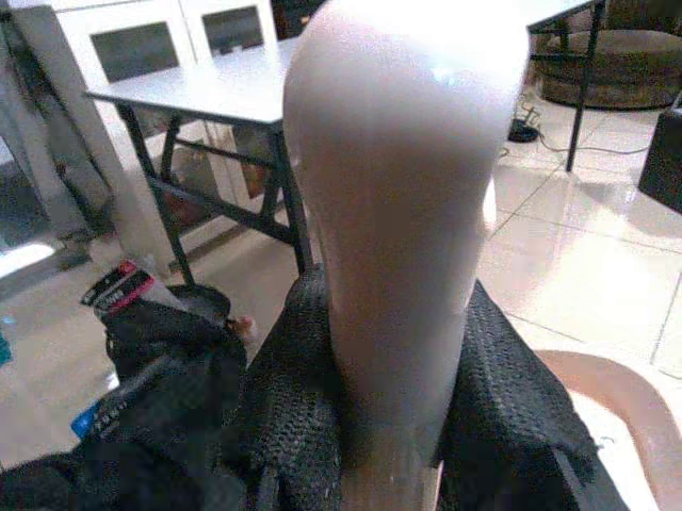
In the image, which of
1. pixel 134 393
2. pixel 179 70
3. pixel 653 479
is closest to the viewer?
pixel 653 479

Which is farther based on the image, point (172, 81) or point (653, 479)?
point (172, 81)

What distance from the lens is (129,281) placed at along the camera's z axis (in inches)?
35.56

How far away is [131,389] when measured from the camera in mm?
804

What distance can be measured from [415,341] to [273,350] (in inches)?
0.93

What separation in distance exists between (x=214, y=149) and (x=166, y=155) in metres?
0.184

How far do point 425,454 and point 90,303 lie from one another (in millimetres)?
1002

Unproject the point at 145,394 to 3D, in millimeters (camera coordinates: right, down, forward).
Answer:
(-374, 257, 811)

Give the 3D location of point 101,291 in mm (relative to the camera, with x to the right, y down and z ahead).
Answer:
(-503, 70, 896)

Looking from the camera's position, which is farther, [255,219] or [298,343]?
[255,219]

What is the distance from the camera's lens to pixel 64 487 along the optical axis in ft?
1.821

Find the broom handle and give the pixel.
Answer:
[406,181]

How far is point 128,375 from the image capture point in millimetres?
898

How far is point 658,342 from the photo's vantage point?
3.372 ft

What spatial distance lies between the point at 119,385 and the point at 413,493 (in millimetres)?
884

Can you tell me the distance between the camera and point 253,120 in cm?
57.8

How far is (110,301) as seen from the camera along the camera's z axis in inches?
35.53

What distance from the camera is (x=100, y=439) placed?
29.18 inches
